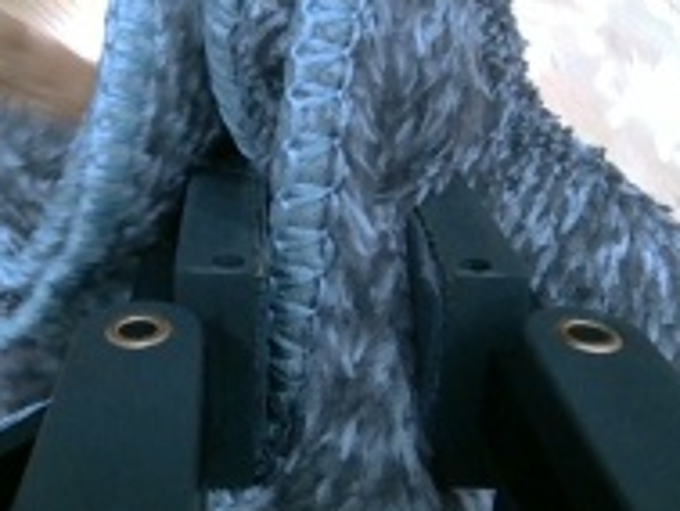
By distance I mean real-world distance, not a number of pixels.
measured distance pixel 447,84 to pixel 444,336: 29 millimetres
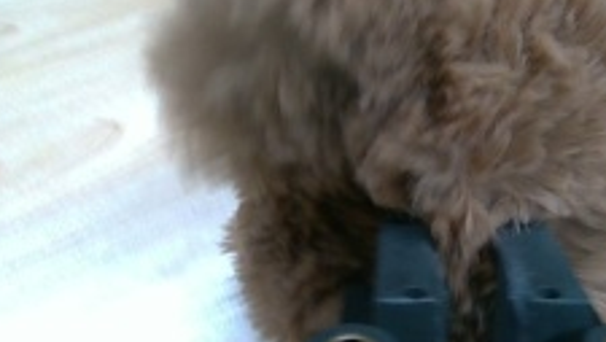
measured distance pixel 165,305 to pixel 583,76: 145 millimetres
